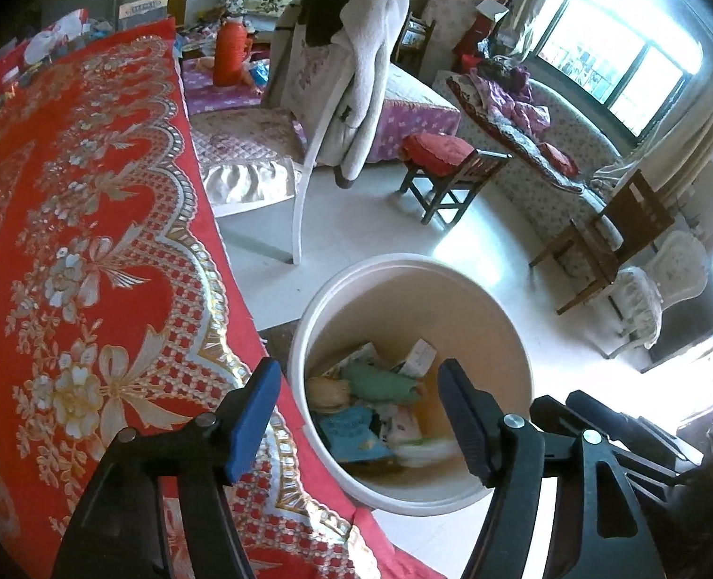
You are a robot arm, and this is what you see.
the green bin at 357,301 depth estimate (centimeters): no green bin in view
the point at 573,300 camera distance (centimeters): 133.0
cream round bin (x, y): 413,264
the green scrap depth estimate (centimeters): 40.9
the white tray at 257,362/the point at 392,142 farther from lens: white tray not visible
